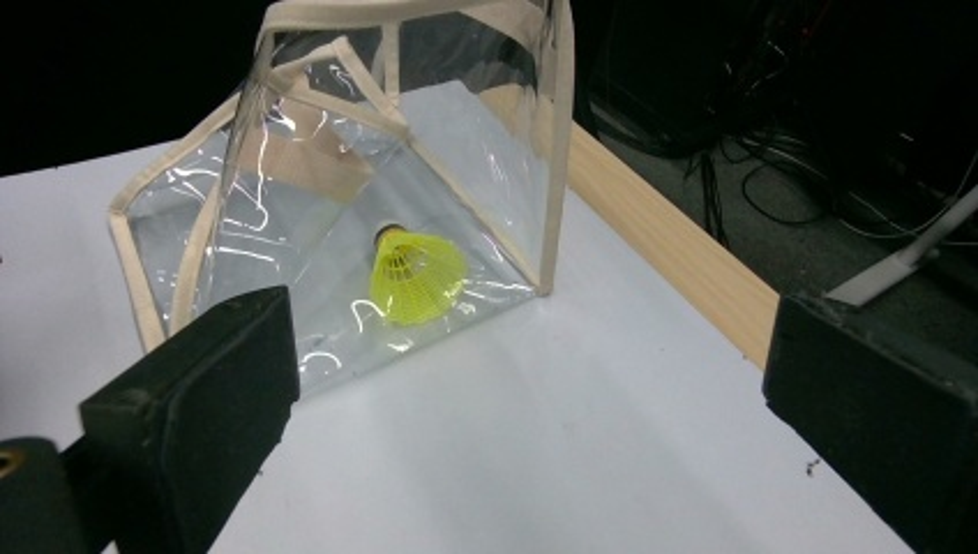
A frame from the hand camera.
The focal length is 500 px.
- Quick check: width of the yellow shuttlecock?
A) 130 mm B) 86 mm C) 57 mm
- C
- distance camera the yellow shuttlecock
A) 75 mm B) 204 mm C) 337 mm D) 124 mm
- C
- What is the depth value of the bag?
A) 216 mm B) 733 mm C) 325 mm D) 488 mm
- C
